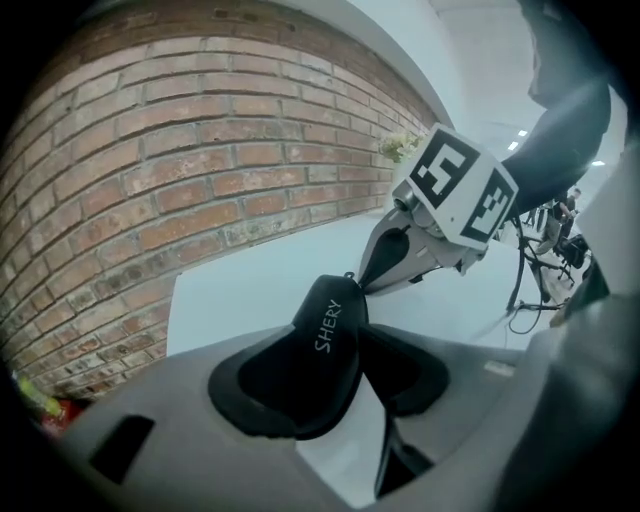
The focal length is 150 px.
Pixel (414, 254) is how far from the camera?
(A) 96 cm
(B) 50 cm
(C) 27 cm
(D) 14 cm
D
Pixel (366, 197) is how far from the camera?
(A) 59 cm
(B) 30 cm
A
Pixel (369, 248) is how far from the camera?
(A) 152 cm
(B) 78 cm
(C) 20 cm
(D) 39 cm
C
